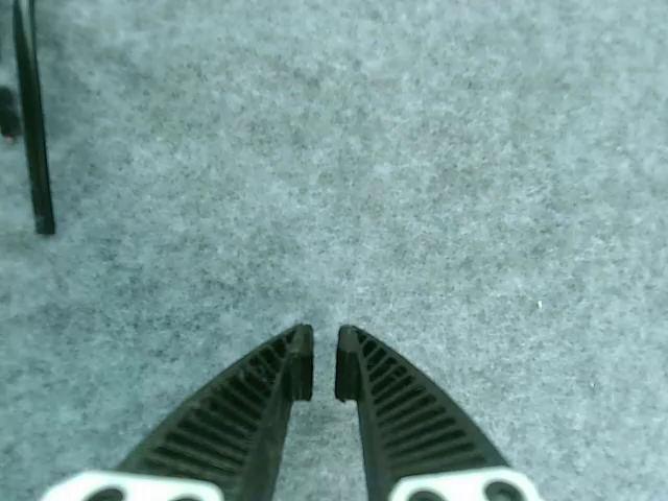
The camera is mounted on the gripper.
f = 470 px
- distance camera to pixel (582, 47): 0.148 metres
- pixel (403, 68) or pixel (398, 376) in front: pixel (398, 376)
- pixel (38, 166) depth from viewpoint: 0.131 metres
